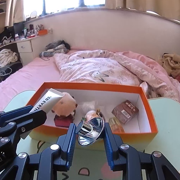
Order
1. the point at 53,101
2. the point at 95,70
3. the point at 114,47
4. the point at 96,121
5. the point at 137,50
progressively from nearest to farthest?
the point at 96,121 < the point at 53,101 < the point at 95,70 < the point at 137,50 < the point at 114,47

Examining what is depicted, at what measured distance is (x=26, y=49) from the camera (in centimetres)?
124.8

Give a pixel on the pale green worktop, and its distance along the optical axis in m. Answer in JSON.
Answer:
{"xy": [169, 119], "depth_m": 0.229}

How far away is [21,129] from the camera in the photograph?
0.09m

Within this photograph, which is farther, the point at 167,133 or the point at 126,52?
the point at 126,52

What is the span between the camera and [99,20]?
1092mm

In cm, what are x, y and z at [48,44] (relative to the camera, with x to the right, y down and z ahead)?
(-56.2, -63.0, 133.5)

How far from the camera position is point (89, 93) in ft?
0.86

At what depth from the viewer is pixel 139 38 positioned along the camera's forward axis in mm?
1013

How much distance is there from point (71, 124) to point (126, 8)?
1155 mm

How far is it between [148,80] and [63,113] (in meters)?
0.37

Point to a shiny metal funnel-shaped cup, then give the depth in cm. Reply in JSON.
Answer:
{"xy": [90, 131], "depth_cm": 10.5}

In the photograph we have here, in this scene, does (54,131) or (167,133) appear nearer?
(54,131)

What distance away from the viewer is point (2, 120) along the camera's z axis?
9.5 cm

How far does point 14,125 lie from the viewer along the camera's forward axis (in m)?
0.08

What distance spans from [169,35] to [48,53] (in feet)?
4.80

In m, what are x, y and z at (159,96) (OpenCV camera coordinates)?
(0.295, 0.023, 0.398)

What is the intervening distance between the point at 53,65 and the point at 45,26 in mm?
845

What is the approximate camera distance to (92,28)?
3.889ft
